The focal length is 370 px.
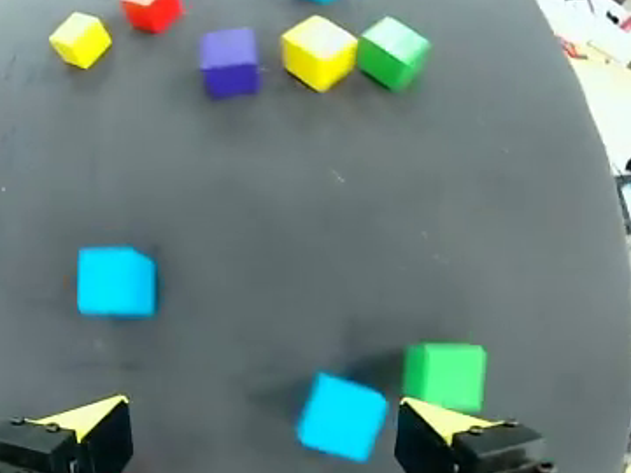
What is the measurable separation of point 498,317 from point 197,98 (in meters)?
0.225

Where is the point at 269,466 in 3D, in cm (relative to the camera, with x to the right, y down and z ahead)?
(-2.1, 12.0, 16.5)

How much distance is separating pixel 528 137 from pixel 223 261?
0.222 meters

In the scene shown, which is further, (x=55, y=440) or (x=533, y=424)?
(x=533, y=424)

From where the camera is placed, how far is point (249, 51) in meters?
0.190

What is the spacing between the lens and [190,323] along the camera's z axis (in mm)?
181

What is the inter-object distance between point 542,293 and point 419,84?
0.507ft

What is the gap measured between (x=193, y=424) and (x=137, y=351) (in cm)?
5.0

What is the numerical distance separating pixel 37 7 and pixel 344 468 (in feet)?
1.553

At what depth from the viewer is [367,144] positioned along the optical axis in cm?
21.3

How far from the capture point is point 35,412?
158mm

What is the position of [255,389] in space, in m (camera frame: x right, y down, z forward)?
(-0.030, 0.078, 0.175)

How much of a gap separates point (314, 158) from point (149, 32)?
0.546ft

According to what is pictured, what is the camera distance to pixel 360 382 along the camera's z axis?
180 millimetres

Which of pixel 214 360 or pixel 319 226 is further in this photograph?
pixel 319 226

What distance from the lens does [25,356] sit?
16.7cm

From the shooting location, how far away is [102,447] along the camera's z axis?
0.072m

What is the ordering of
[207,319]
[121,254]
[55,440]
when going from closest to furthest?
[55,440] < [121,254] < [207,319]

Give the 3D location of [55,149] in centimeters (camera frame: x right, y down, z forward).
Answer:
(-17.4, -6.4, 20.2)

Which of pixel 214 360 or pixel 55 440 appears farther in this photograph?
pixel 214 360

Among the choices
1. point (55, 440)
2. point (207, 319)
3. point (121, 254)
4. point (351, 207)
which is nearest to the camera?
point (55, 440)

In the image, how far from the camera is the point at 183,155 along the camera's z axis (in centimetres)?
20.5

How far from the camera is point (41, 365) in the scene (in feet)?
0.547
